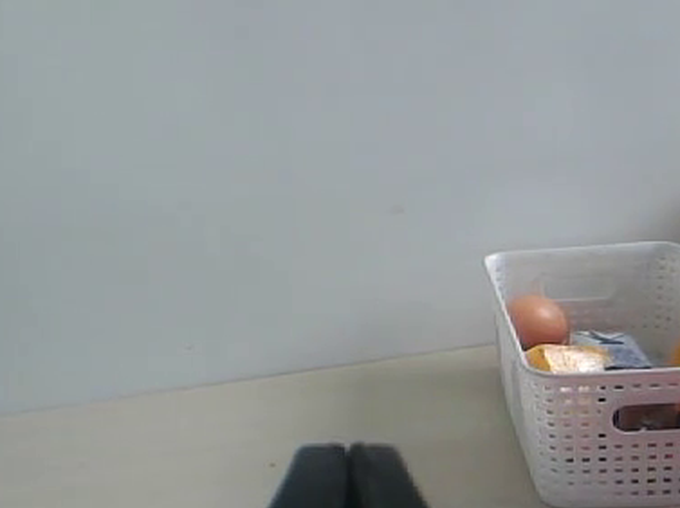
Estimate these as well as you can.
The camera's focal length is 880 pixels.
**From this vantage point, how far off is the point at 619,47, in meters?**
About 0.585 m.

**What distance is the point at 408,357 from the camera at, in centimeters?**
About 64.1 cm.

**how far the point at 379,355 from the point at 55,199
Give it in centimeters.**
About 24.8 cm.

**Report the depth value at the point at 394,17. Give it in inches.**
About 22.1 in.

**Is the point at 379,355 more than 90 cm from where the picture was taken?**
No.

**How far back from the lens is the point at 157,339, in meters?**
About 0.618 m.

